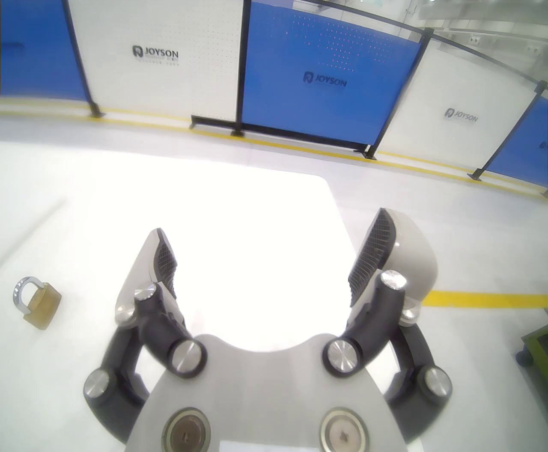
quick q: the surface at column 281, row 9 farther from cam than the surface at column 454, row 206? Write 1 for yes and 0 for no.
Answer:
0
Distance, the surface at column 59, row 61 to the surface at column 486, row 269? Report lengths in m.
Answer:
~3.67 m
In this picture, how far from the camera is the surface at column 338, row 74? Report lengths in m.
Answer:
~1.68 m
